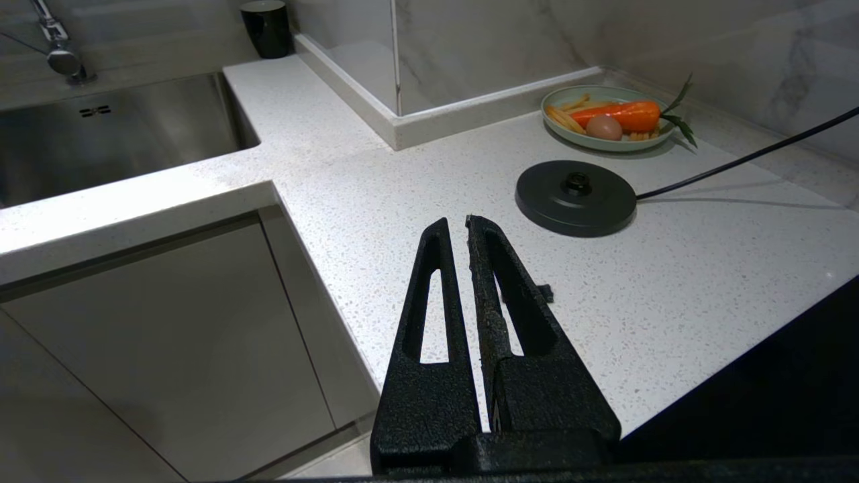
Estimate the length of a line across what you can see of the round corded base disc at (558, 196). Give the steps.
Real size ~ 13.5 cm
Edge pixels: (516, 191), (635, 206)
Size in pixels = sqrt((635 - 516)**2 + (206 - 191)**2) = 120 px
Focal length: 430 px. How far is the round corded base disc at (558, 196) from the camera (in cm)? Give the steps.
Depth = focal length * real size / size in pixels = 430 * 13.5 / 120 = 48.4 cm
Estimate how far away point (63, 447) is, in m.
0.69
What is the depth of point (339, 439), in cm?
111.3
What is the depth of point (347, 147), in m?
0.63
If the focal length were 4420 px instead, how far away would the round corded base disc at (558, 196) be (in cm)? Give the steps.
Depth = focal length * real size / size in pixels = 4420 * 13.5 / 120 = 497.2 cm
